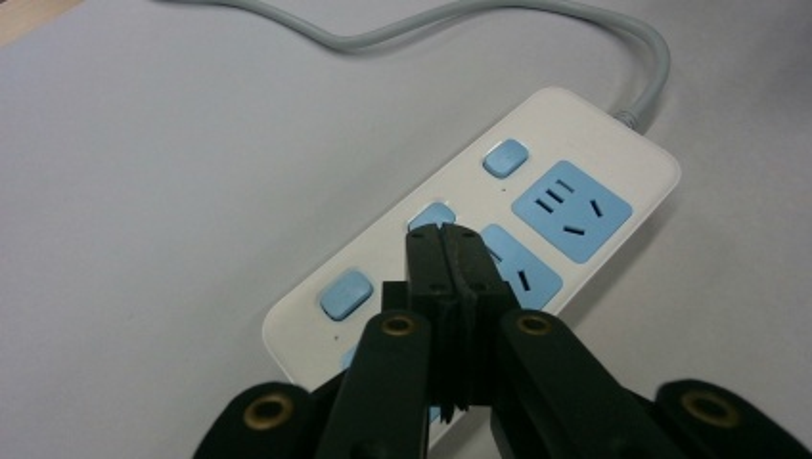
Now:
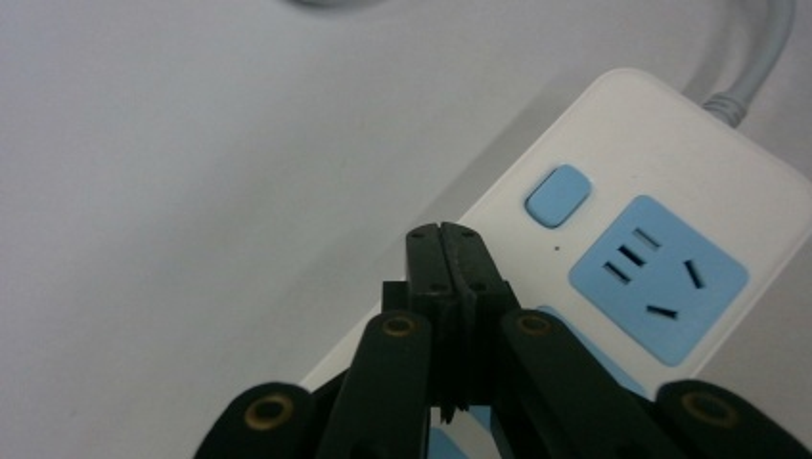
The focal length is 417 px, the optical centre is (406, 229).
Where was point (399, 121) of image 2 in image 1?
[400, 126]
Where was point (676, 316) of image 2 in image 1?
[584, 233]
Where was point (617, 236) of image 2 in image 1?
[545, 184]
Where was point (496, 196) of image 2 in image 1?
[464, 158]
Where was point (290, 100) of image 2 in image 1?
[321, 110]
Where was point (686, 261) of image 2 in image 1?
[591, 200]
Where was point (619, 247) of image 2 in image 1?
[546, 191]
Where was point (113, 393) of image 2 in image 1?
[165, 301]
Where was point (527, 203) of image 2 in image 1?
[484, 162]
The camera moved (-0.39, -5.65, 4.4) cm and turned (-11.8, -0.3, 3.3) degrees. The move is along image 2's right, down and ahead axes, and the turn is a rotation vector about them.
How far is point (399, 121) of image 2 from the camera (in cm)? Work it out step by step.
Match in image 1: (400, 126)
Lens distortion: small
Without the rotation = (400, 126) rotated by (11.8, 0.3, -3.3) degrees = (393, 29)
Parallax in y = 29 - 121 = -92 px
Pixels from centre = 29 - 229 = -200 px
Depth = (focal length · move down - pixels from centre · move ahead) / parallax = (417 · (-5.65) - (-200) · 4.4) / (-92) = (-2356.05 - (-880)) / (-92) = -1476.05 / (-92) = 16.0 cm
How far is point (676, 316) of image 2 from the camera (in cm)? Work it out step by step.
Match in image 1: (584, 233)
Lens distortion: small
Without the rotation = (584, 233) rotated by (11.8, 0.3, -3.3) degrees = (588, 135)
Parallax in y = 135 - 316 = -181 px
Pixels from centre = 135 - 229 = -94 px
Depth = (focal length · move down - pixels from centre · move ahead) / parallax = (417 · (-5.65) - (-94) · 4.4) / (-181) = (-2356.05 - (-413.6)) / (-181) = -1942.45 / (-181) = 10.7 cm
